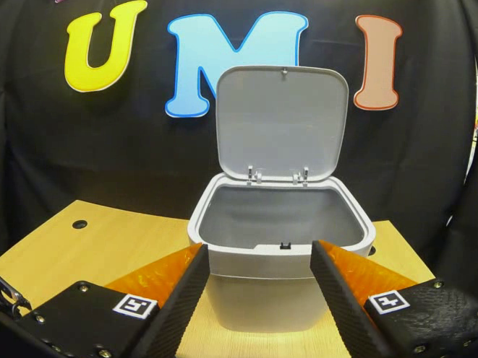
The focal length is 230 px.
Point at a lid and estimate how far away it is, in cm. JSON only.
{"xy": [281, 102], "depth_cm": 31.8}
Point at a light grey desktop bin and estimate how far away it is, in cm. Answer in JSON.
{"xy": [275, 205], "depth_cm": 38.6}
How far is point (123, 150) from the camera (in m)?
0.572
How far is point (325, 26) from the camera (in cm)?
47.2
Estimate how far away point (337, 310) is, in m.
0.080
